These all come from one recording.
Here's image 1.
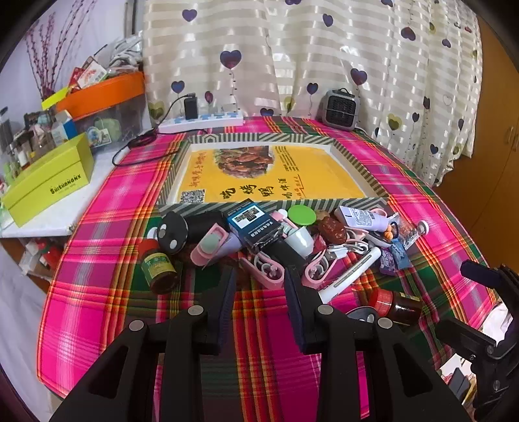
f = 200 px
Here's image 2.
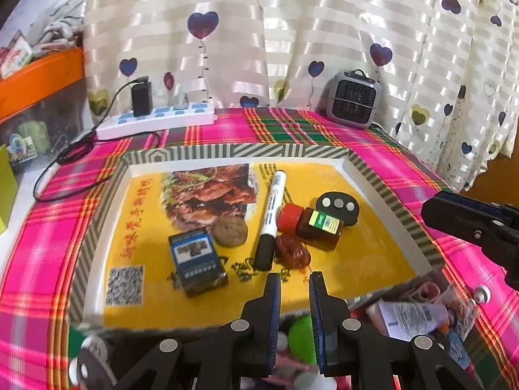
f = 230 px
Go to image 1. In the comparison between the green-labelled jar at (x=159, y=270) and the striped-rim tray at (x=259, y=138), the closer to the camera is the green-labelled jar.
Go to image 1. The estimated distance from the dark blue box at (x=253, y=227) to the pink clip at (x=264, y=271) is 5 centimeters.
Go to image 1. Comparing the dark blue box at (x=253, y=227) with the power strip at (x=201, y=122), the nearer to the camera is the dark blue box.
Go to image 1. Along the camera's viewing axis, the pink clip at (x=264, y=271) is 19 centimeters out.
